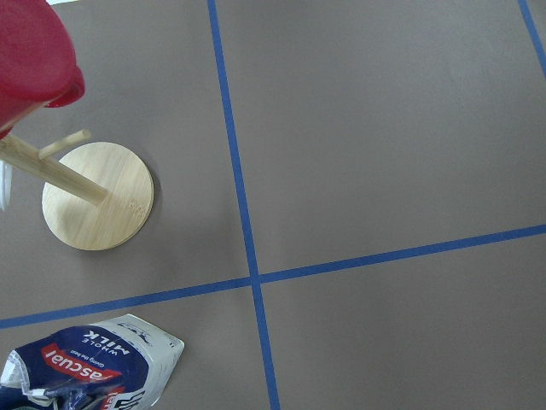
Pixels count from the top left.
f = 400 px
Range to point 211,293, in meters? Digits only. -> 0.442
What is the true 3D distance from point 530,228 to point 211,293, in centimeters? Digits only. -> 36.8
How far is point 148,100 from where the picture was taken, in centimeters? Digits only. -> 48.9
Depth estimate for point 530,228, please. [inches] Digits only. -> 17.7
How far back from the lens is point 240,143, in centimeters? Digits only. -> 47.6
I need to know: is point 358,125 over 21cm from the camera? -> Yes
